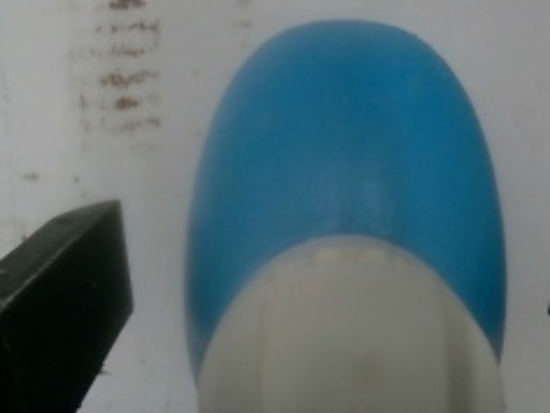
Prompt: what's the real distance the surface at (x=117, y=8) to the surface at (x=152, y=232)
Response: 10.5 cm.

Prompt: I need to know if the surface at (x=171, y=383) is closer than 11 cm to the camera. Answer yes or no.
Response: No.

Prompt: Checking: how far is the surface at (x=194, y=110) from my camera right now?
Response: 23.8 cm.

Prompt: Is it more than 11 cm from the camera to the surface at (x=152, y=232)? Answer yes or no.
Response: Yes.

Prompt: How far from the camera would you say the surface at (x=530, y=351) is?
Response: 23.9 cm.

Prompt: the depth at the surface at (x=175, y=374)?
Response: 25.7 cm.

